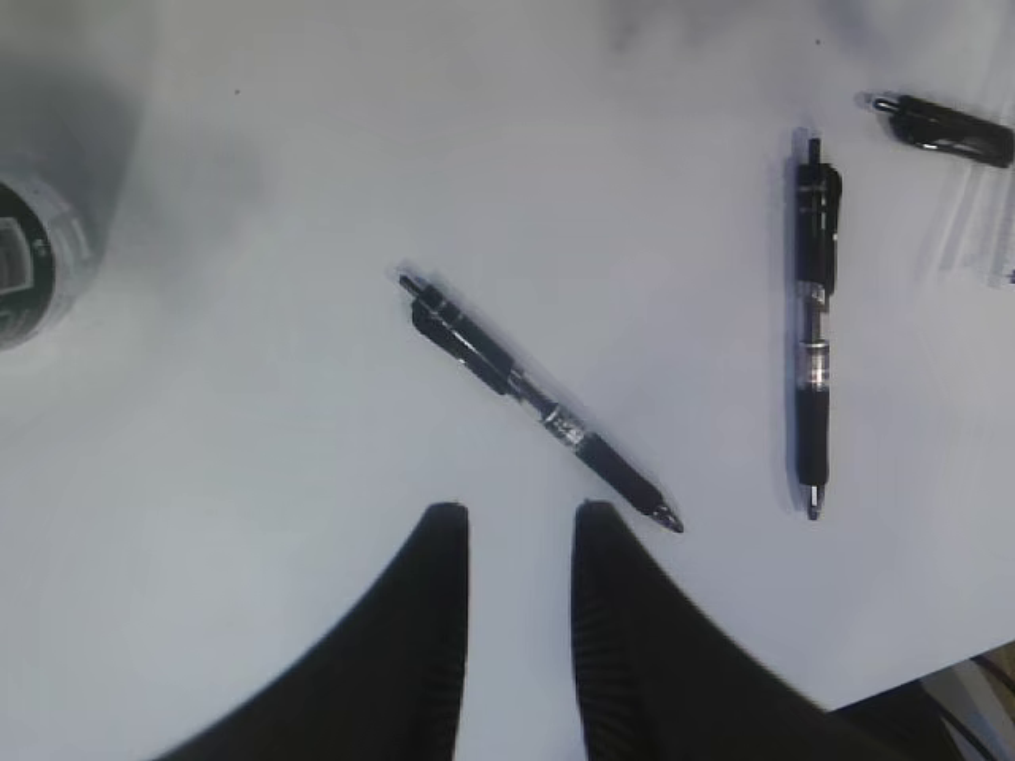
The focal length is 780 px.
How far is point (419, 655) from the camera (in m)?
0.077
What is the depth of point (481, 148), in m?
0.279
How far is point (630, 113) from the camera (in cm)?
28.1
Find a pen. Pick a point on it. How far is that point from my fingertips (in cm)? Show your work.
Where the fingertips would meet: at (523, 560), depth ≈ 12.0 cm
Pen: at (438, 317), depth ≈ 28.4 cm
Ahead = object depth - fingertip depth = 28.4 - 12.0 = 16.4 cm
Right of the fingertips ≈ -2.8 cm
Down from the fingertips ≈ -4.5 cm
Distance = sqrt(ahead^2 + right^2 + down^2) = sqrt(16.4^2 + (-2.8)^2 + (-4.5)^2) = 17.2 cm
